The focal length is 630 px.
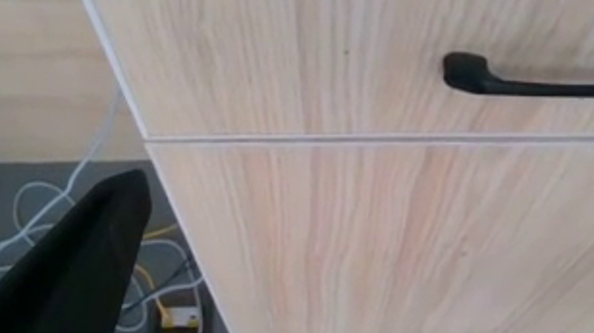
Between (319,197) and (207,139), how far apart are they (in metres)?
0.09

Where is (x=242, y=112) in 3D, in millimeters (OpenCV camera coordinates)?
(-28, -28, 347)

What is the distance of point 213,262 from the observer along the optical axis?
0.51m

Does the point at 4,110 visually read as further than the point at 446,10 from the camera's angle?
Yes

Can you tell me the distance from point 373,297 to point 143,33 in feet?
1.21

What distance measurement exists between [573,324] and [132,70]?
562 millimetres

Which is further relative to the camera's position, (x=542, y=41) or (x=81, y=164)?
(x=81, y=164)

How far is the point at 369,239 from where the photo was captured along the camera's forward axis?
1.576 feet

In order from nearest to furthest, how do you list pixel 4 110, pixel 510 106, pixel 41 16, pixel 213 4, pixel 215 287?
pixel 213 4 < pixel 510 106 < pixel 215 287 < pixel 41 16 < pixel 4 110

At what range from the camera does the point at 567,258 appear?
1.695 ft

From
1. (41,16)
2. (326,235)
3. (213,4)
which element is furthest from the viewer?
(41,16)

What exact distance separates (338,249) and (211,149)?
161 mm

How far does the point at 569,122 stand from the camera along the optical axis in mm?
351

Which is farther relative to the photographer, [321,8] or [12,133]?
[12,133]

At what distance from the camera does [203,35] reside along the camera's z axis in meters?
0.30

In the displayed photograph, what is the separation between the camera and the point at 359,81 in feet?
1.06

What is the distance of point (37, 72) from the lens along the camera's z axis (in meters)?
0.99

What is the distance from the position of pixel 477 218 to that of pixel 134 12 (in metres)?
0.28

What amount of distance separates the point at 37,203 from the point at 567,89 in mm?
1037

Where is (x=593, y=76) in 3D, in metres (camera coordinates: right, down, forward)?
(0.151, -0.046, 0.318)

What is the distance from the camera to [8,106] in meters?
1.06

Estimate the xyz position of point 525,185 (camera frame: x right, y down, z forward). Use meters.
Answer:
(0.151, 0.012, 0.411)

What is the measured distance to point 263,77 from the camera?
12.72 inches
